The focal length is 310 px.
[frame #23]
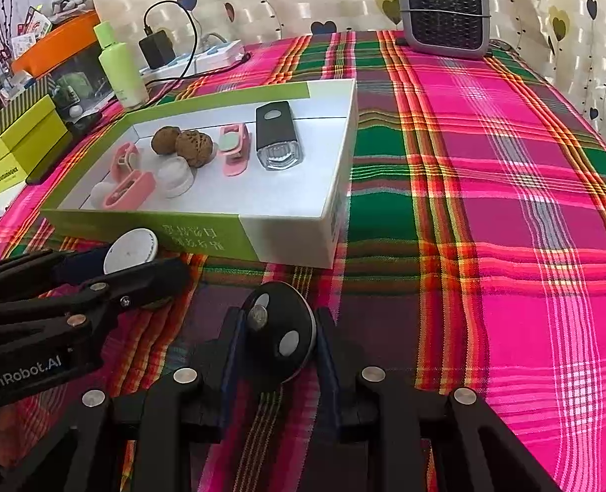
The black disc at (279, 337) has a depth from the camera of 11.1 cm.
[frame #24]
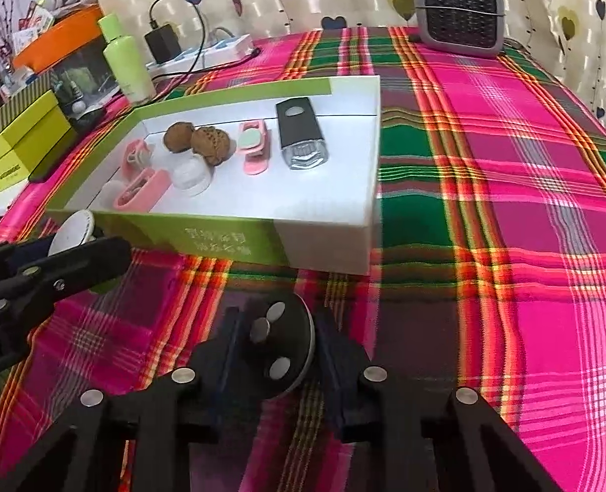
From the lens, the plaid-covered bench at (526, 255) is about 12.6 cm away.
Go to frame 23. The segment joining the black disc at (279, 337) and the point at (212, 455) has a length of 5.9 cm.
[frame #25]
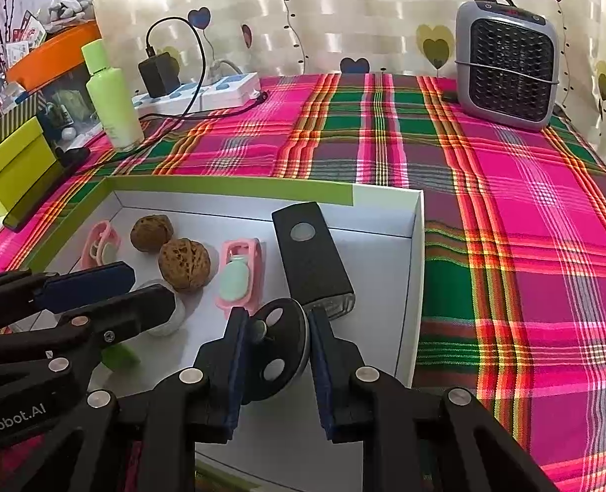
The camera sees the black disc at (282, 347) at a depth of 11.3 cm.
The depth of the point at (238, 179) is 17.7 cm.
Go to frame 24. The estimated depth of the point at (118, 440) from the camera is 5.7 cm.
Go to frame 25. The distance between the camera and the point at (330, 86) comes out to 37.2 cm.
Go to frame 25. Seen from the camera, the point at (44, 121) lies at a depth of 42.4 cm.
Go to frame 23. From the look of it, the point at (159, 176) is 20.0 cm from the camera.
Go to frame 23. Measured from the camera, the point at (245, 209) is 18.4 cm away.
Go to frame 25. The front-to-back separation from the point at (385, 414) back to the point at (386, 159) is 16.9 cm.
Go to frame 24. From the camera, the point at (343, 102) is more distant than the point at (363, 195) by 4.4 cm.
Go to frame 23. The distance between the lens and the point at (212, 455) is 10.0 cm.
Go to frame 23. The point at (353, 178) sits 18.6 cm from the camera.
